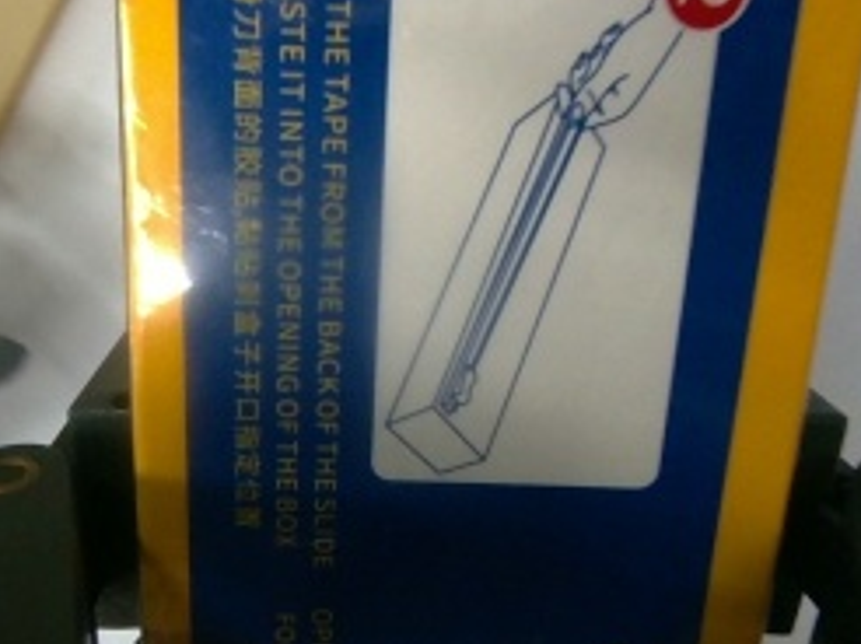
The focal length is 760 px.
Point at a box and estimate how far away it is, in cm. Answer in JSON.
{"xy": [488, 96], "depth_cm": 6.3}
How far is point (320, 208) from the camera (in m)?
0.07
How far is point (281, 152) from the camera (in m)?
0.07
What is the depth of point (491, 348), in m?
0.07
